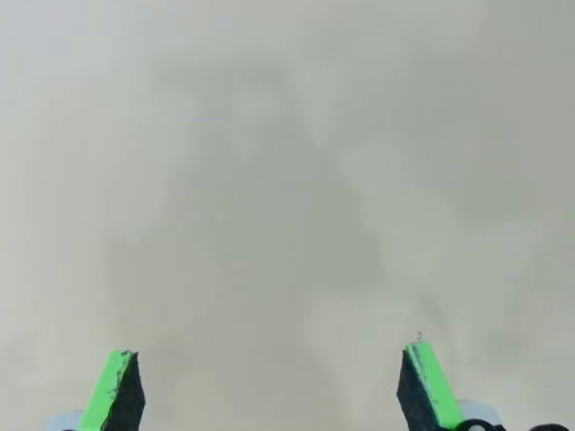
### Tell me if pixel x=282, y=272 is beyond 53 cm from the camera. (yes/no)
no

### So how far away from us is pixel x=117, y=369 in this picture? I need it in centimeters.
12.6 cm

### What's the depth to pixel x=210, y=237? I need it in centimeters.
26.5 cm

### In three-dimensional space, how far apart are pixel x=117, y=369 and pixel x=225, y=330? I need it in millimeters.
134 mm

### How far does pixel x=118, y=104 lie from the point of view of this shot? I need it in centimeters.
27.9 cm

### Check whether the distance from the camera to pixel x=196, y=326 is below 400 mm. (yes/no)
yes

